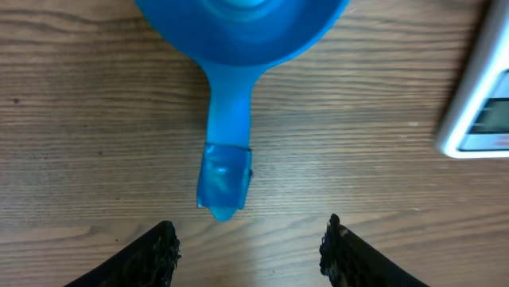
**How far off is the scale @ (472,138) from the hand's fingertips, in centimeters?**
15.8 centimeters

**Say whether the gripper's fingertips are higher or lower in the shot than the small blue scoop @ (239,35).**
lower

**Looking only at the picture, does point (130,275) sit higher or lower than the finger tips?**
lower

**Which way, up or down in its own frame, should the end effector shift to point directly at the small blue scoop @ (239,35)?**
up

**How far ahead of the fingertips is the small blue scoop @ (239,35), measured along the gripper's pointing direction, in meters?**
0.078 meters

